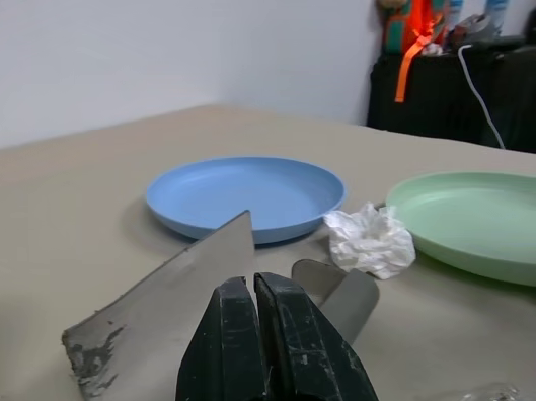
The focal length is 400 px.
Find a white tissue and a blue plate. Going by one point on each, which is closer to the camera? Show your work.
White tissue: at (370, 242), depth ≈ 26.5 cm
Blue plate: at (287, 194), depth ≈ 39.7 cm
Comparison: 26.5 < 39.7
Closer: white tissue
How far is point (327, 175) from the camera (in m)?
0.384
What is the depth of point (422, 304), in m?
0.253
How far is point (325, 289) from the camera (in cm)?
22.8
